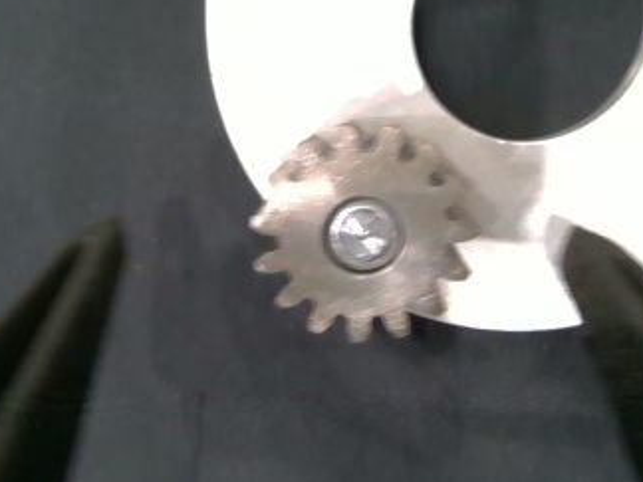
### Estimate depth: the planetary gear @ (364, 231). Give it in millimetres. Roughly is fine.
118mm.

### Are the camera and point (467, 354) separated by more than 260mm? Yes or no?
No.

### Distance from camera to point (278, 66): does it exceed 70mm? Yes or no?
Yes.

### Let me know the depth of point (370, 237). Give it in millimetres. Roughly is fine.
118mm.

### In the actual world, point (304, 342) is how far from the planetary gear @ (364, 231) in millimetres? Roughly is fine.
55mm.

